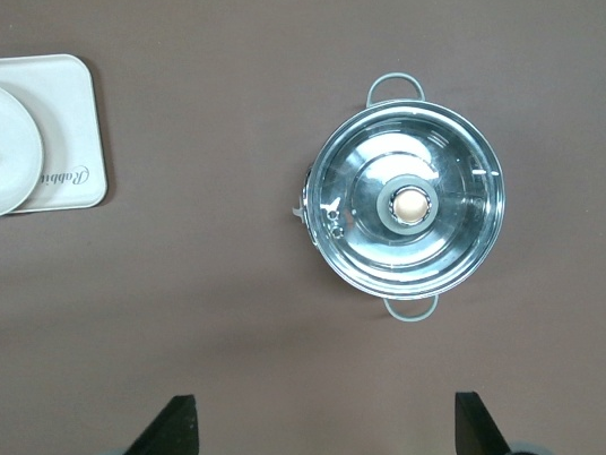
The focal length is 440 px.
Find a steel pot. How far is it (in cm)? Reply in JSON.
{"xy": [401, 208], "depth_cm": 48.6}
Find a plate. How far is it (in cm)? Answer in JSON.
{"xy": [17, 152], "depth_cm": 64.4}
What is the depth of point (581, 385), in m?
0.704
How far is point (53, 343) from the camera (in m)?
0.689
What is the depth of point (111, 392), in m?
0.702
